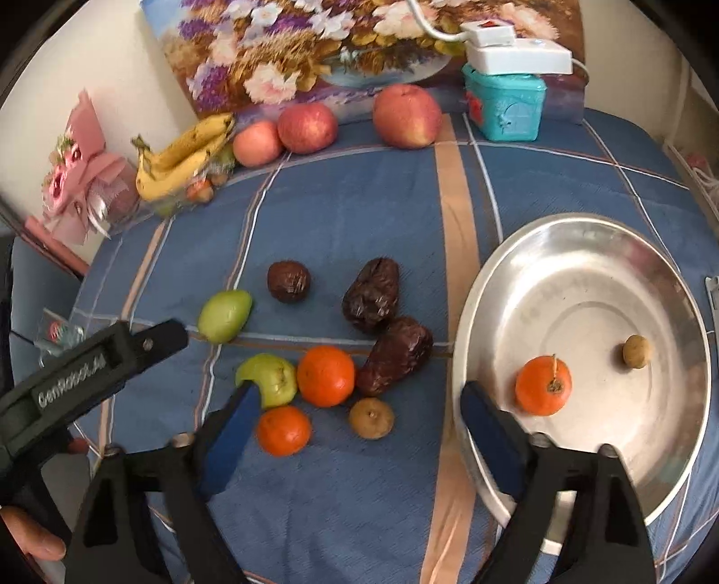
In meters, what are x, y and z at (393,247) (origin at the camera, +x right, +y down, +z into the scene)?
(0.027, -0.047, 0.209)

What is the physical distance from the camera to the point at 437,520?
0.126m

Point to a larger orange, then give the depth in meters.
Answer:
(326, 376), 0.156 meters

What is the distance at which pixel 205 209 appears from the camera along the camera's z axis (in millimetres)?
324

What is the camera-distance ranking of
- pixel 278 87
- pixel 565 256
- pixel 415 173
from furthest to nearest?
pixel 278 87
pixel 415 173
pixel 565 256

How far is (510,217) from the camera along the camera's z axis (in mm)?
187

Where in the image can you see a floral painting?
(314, 45)

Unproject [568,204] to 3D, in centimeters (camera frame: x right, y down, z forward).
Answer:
(18.4, -9.1, 17.7)

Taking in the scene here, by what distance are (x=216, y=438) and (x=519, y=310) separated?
18.3 cm

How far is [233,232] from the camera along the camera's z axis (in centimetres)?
27.8

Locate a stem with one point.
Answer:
(555, 368)

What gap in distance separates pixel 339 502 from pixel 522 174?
1.008 ft

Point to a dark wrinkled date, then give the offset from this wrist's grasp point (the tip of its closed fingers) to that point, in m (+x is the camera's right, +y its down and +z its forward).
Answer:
(395, 356), offset (0.020, -0.009, 0.025)

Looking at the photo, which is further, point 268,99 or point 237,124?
point 237,124

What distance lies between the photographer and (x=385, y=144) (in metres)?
0.273

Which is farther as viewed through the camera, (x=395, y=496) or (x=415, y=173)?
(x=415, y=173)

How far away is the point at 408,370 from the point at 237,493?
0.162m

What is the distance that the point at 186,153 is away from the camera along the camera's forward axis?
0.294 m

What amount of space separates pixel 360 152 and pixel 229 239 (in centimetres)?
17.5

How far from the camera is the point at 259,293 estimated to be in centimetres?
23.2

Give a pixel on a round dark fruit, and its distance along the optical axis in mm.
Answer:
[288, 281], 197 mm

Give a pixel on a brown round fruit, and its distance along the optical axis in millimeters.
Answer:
(372, 418), 148 millimeters

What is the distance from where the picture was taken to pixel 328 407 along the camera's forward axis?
0.176m
